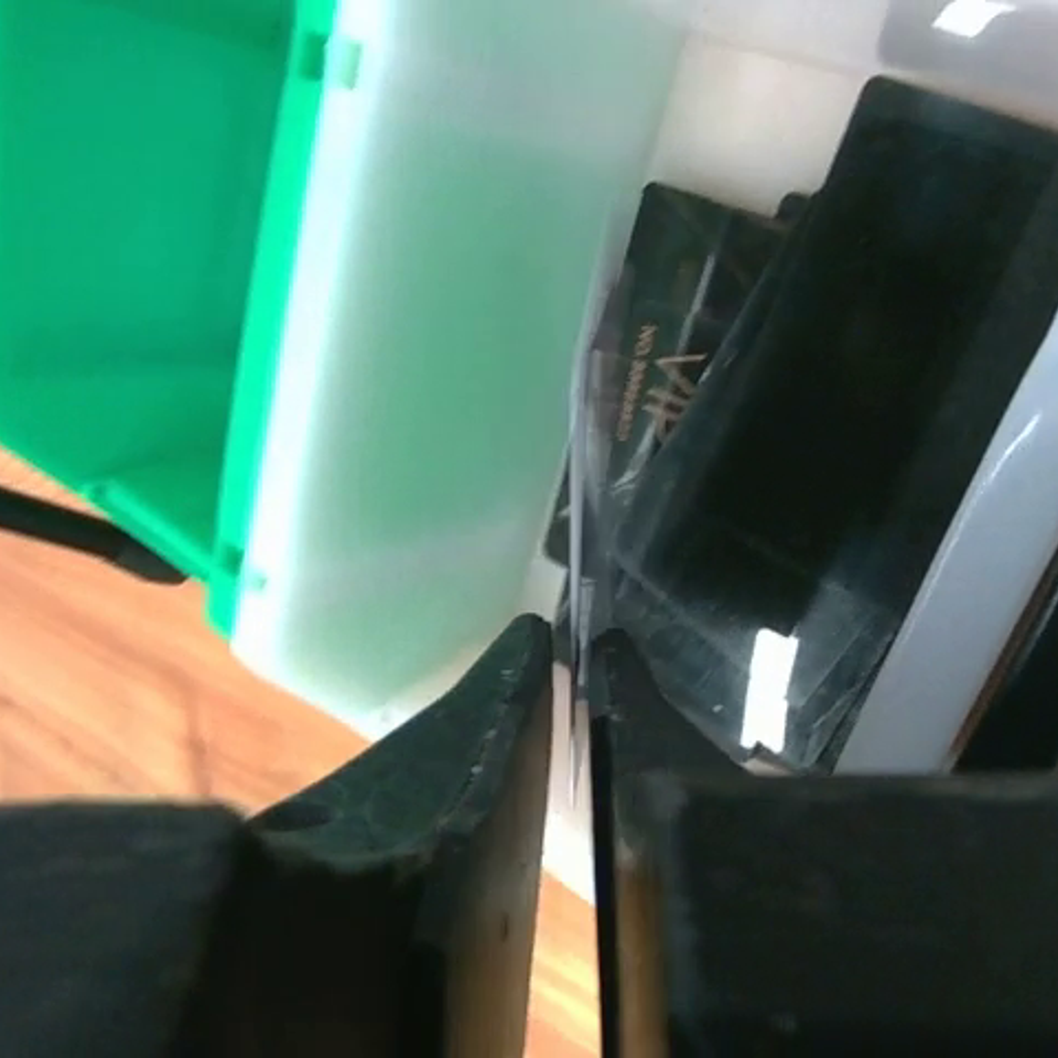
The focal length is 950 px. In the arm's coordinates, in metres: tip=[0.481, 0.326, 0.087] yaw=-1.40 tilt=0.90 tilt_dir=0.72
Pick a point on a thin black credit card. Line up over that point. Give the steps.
Thin black credit card: at (664, 364)
Where the gripper would land: (721, 581)
Error right in the image ~ -0.013 m
Error up in the image ~ 0.044 m
Image right, in the arm's axes = (cos(yaw), sin(yaw)) = (cos(-1.40), sin(-1.40)) = (0.170, -0.985)
Image up, in the arm's axes = (-sin(yaw), cos(yaw)) = (0.985, 0.170)
Move = error right * image right + error up * image up = -0.013 * (0.170, -0.985) + 0.044 * (0.985, 0.170) = (0.041, 0.020) m
New position = tip + move = (0.481, 0.326) + (0.041, 0.020) = (0.522, 0.346) m
Length of the move = sqrt(0.041**2 + 0.020**2) = 0.046 m
Lined up already (within 0.02 m)? 0.046 >= 0.02, so no
